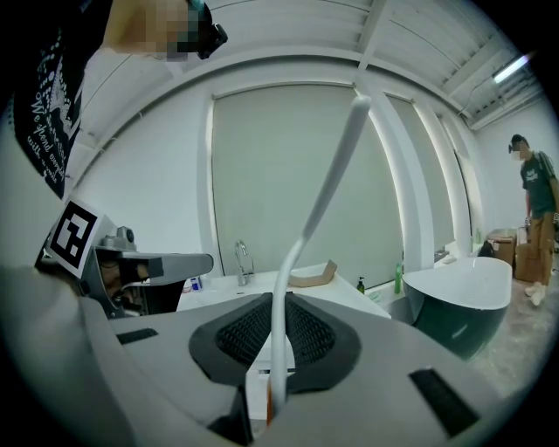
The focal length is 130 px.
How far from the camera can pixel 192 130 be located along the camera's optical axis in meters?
0.794

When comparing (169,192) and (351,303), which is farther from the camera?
(169,192)

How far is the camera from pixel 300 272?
0.711 meters

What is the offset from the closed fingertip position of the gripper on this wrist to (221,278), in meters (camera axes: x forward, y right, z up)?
(0.639, -0.360, -0.276)

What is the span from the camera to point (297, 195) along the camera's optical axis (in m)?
0.957

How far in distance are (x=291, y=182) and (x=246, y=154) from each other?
42.7 cm

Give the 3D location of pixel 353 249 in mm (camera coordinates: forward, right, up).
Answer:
(940, 563, -188)

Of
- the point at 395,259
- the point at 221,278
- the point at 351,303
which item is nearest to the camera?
the point at 351,303

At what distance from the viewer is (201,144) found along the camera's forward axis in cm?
82.6

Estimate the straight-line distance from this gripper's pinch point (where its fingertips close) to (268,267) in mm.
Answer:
876

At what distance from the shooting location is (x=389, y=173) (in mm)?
947

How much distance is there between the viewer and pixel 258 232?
94.6 cm

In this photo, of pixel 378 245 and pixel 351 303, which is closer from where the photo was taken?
pixel 351 303

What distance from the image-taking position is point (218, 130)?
969mm

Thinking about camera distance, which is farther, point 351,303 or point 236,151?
point 236,151

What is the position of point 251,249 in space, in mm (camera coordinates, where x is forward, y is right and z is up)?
(942, -216, -177)

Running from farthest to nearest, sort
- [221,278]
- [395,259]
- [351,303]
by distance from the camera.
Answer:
[395,259] > [221,278] > [351,303]

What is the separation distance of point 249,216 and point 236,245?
31.8 centimetres

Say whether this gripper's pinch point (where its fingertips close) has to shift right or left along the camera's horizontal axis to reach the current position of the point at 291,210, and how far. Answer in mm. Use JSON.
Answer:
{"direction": "right", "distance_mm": 84}

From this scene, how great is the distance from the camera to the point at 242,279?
678 mm

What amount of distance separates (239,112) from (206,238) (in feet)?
3.809

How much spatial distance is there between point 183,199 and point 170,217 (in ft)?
0.533

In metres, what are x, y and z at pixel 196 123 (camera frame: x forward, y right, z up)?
(0.798, -0.672, 0.816)

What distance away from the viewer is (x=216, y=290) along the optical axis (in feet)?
2.091

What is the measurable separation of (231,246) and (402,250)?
4.819 feet

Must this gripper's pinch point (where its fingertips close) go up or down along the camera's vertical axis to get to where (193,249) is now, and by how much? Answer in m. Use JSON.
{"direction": "down", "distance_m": 0.102}

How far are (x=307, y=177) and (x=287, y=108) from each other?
28.48 inches
